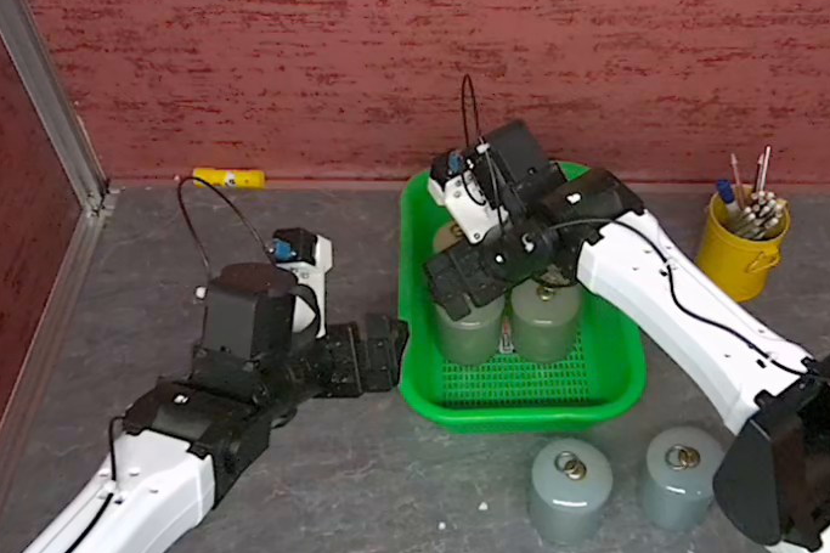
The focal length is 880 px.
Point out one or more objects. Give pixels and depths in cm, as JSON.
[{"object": "pens in cup", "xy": [756, 213], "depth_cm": 97.7}]
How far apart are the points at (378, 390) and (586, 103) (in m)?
0.565
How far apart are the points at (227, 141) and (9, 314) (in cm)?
35.5
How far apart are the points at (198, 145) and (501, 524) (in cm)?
67.1
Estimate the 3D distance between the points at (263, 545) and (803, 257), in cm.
76.5
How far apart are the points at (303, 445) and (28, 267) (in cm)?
43.8
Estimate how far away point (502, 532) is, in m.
0.920
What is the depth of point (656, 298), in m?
0.641
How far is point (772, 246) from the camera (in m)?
1.047
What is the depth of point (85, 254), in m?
1.195
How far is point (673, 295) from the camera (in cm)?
62.6
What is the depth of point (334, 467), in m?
0.964
